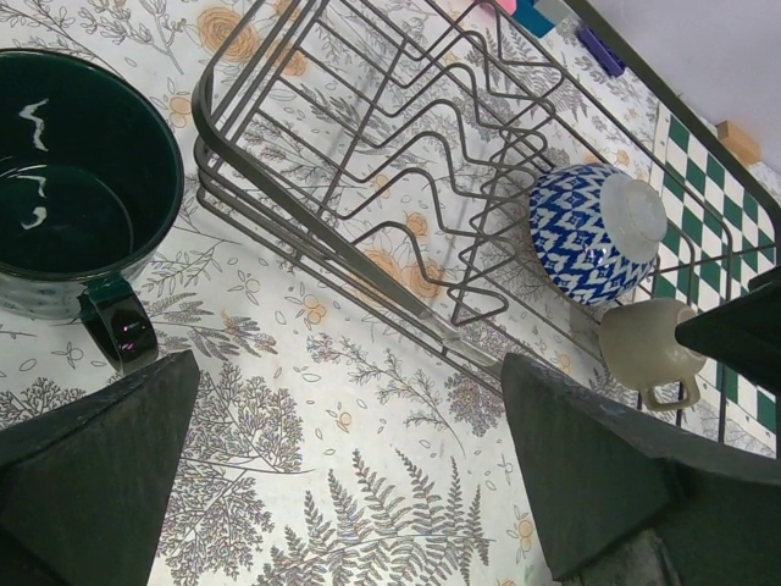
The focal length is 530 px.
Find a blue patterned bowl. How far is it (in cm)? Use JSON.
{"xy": [596, 208], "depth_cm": 37.0}
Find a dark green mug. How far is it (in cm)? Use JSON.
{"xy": [39, 158], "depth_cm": 24.3}
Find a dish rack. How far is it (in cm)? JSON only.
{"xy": [377, 106], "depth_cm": 37.6}
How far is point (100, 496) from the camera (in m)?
0.094
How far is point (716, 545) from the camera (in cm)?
6.1
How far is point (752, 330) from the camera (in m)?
0.281
